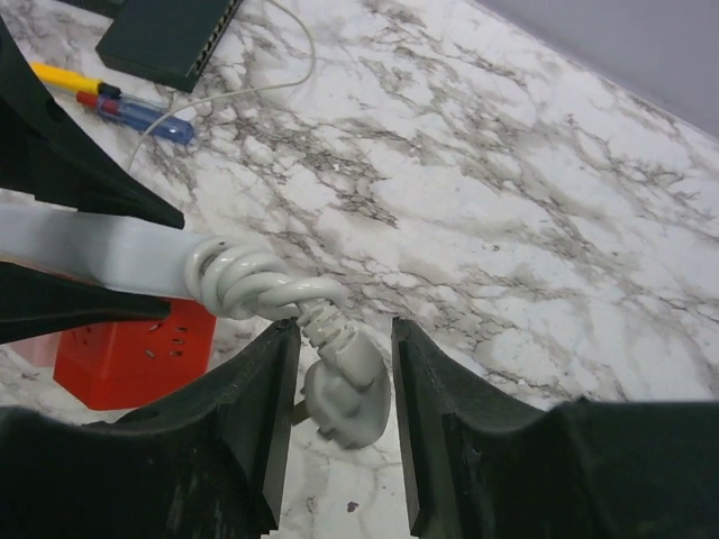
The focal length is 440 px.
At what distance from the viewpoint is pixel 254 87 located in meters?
0.487

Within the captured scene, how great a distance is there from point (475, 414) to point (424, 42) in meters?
0.558

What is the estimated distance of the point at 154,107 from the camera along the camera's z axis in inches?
18.30

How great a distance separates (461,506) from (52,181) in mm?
191

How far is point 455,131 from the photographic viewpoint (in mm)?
494

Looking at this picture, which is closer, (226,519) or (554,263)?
(226,519)

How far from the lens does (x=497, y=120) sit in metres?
0.505

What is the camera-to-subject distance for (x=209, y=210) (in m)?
0.433

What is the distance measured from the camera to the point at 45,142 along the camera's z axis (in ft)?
0.497

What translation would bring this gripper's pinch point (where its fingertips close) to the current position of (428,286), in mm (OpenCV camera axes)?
(70, -6, 281)

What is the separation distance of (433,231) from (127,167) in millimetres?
315

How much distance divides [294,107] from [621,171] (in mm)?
378

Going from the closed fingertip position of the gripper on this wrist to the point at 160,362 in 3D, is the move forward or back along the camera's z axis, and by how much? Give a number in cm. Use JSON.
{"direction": "forward", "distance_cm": 6.8}

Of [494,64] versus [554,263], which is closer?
[554,263]

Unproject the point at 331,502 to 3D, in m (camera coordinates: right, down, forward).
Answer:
(-0.025, 0.189, 0.360)

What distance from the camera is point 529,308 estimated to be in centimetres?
43.3

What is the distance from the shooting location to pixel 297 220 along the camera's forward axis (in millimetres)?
439

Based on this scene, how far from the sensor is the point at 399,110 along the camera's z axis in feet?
1.626

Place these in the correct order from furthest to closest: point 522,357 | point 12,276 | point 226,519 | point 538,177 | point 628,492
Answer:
point 538,177
point 522,357
point 12,276
point 226,519
point 628,492

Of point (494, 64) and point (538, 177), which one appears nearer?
point (538, 177)

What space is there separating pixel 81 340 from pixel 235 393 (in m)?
0.164

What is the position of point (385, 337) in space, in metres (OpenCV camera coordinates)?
(0.021, 0.060, 0.410)

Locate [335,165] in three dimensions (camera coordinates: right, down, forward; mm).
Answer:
(-29, -113, 464)

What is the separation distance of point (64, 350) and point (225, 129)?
31.3 cm

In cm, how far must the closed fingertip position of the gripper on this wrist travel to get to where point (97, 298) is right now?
10.0

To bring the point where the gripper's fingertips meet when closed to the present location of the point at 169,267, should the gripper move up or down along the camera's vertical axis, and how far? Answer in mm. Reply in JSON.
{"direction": "up", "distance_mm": 22}

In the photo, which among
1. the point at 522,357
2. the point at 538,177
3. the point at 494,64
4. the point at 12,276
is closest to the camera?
the point at 12,276
